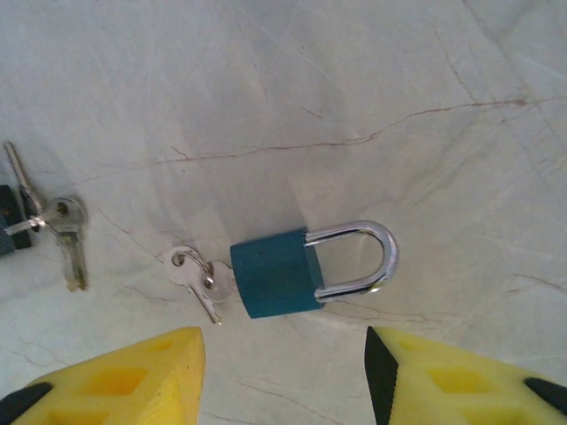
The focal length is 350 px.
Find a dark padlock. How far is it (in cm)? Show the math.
Pixel: (276, 267)
Edges: (237, 285), (397, 247)
Apparent size = sqrt((397 - 237)^2 + (285 - 247)^2) = 164 px
True size ≈ 5.0 cm
Depth = focal length * true size / apparent size = 350 * 5.0 / 164 = 10.7 cm
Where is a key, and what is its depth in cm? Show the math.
Pixel: (67, 221)
Edges: (64, 197), (77, 288)
Apparent size = sqrt((77 - 64)^2 + (288 - 197)^2) = 92 px
True size ≈ 3.9 cm
Depth = focal length * true size / apparent size = 350 * 3.9 / 92 = 14.8 cm
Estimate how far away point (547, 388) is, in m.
0.060
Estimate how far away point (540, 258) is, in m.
0.089
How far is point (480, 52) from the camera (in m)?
0.085
